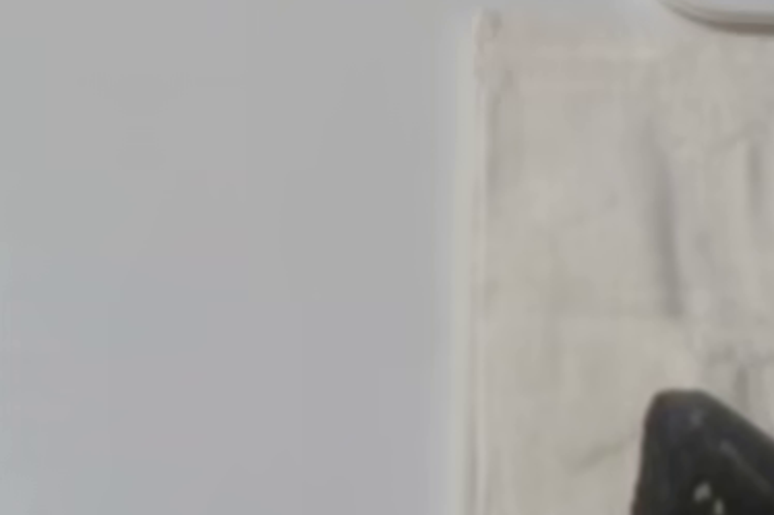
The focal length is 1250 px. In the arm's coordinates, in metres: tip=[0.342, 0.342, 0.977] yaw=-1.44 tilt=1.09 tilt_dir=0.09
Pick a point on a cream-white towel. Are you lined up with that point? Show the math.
Cream-white towel: at (673, 189)
Going straight down, the gripper lands: below the picture
Offset right in the picture ≈ 0.184 m
Offset up in the picture ≈ 0.222 m
Picture right, in the arm's axes = (cos(yaw), sin(yaw)) = (cos(-1.44), sin(-1.44)) = (0.130, -0.991)
Picture up, in the arm's axes = (-sin(yaw), cos(yaw)) = (0.991, 0.130)
Move = offset right × picture right + offset up × picture up = 0.184 × (0.130, -0.991) + 0.222 × (0.991, 0.130) = (0.244, -0.153) m
New position = tip + move = (0.342, 0.342) + (0.244, -0.153) = (0.586, 0.189) m
Distance to move = √(0.244² + (-0.153)²) = 0.288 m
Lined up (within 0.02 m)? 0.288 ≥ 0.02, so no
